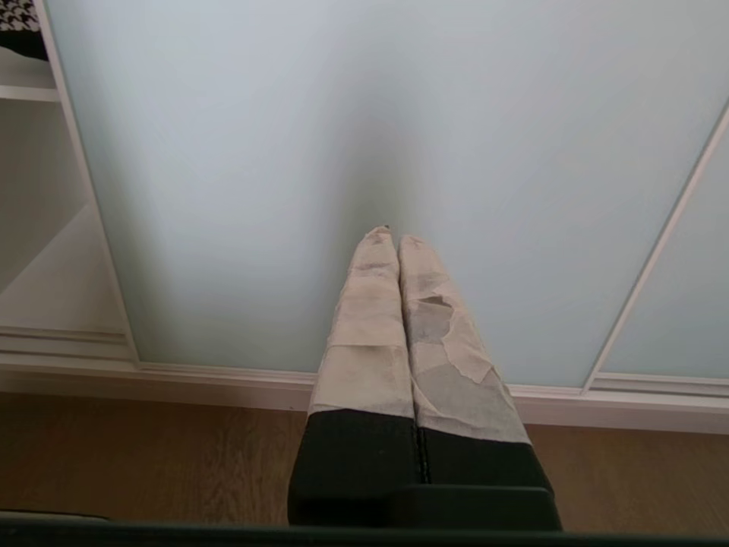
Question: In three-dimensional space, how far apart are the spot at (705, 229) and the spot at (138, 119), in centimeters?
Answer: That's roughly 76.5 cm.

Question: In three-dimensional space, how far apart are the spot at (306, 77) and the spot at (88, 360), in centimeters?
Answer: That's roughly 63.2 cm.

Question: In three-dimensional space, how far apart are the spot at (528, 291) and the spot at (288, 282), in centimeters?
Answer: That's roughly 35.8 cm.

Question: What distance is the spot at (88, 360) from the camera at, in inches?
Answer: Its depth is about 33.2 in.

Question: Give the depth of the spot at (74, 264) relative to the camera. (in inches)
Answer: It's roughly 40.9 in from the lens.

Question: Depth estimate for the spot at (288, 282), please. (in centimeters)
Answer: Its depth is about 73.4 cm.

